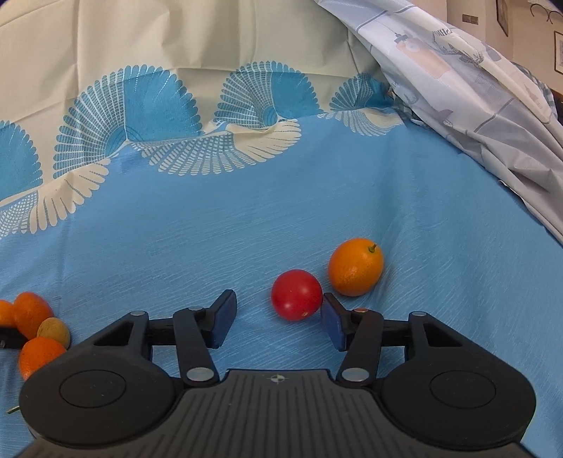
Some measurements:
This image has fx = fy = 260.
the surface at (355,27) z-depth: 15.9 in.
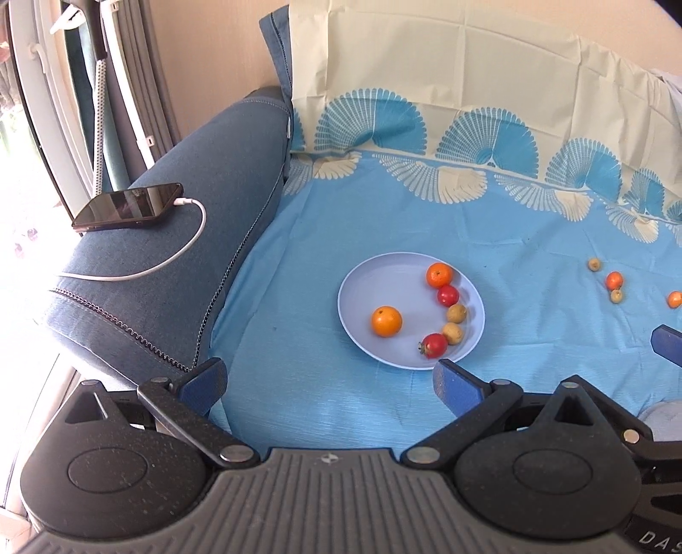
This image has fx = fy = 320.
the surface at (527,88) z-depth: 20.4 in.
